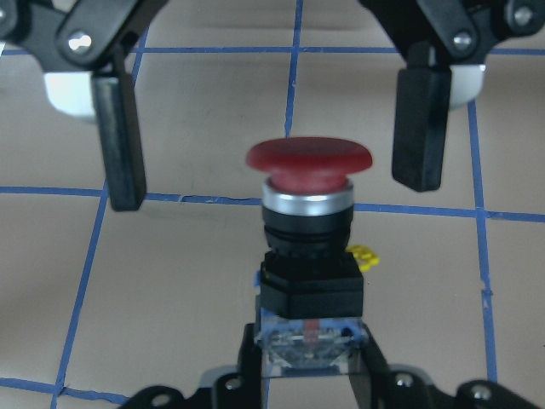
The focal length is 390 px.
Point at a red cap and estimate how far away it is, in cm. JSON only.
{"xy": [309, 165], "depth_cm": 12.0}
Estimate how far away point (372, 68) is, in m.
0.55
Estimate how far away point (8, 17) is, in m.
0.10
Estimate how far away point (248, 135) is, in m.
0.54
